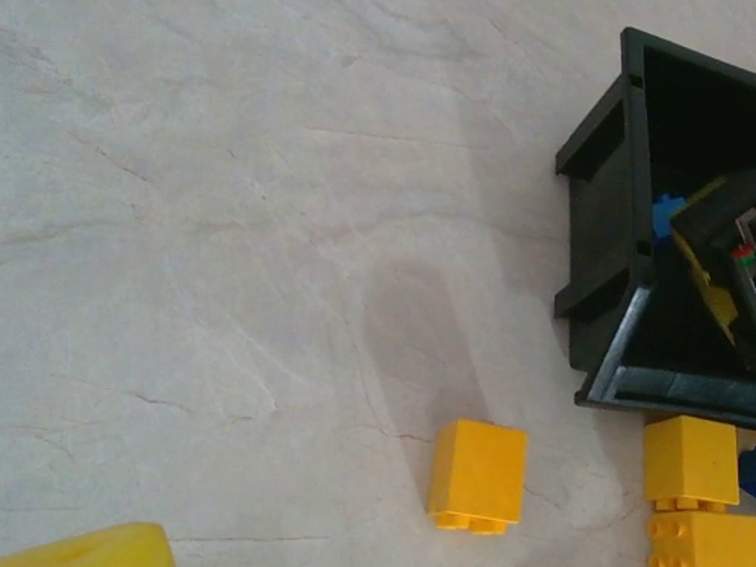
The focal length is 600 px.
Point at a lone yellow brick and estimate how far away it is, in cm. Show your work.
Position in the image: (479, 475)
Edge pixels: (471, 530), (484, 422)
Apparent span = sqrt((484 - 471)^2 + (530 - 422)^2) = 109 px
Actual span ≈ 4.6 cm
Depth = focal length * actual span / apparent span = 600 * 4.6 / 109 = 25.3 cm
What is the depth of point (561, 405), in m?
0.30
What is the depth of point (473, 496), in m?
0.24
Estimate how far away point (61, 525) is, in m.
0.22
